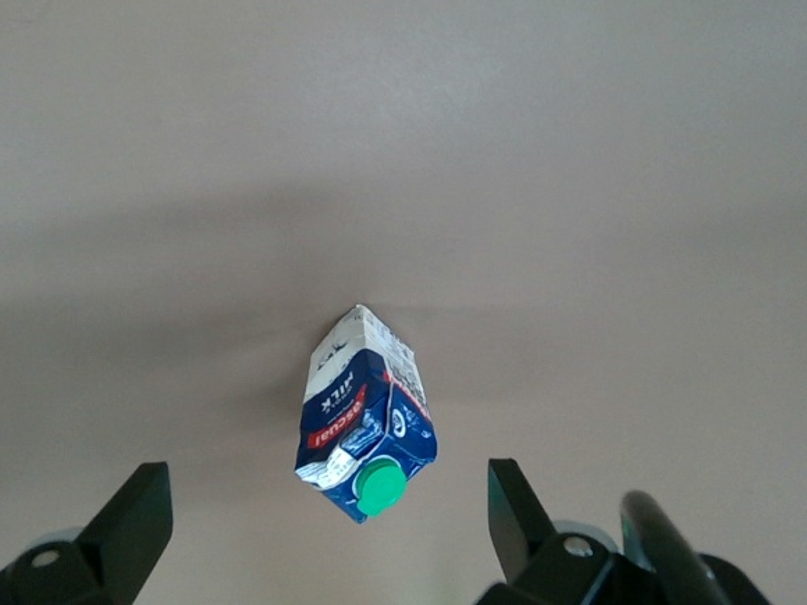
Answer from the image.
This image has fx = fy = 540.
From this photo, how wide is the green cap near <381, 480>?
3.3 centimetres
